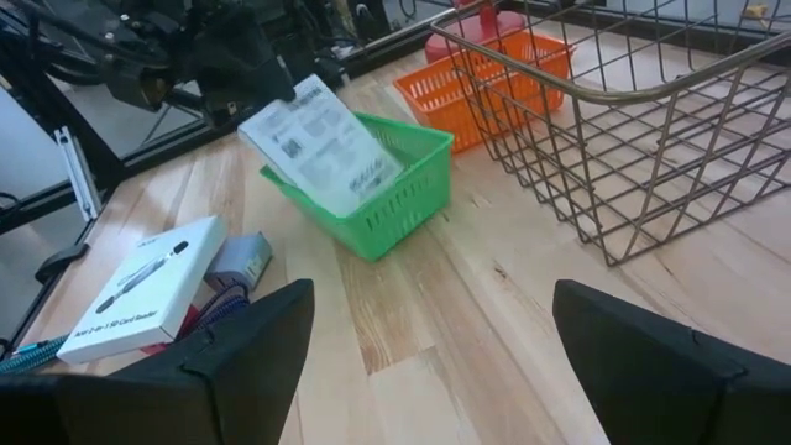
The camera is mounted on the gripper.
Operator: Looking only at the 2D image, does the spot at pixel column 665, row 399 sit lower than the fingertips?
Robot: yes
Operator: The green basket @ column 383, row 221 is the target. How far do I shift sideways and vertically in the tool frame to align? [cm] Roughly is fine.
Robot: 2 cm left; 5 cm down
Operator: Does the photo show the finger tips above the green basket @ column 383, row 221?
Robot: no
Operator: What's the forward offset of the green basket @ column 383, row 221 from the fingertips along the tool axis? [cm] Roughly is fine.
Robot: 19 cm
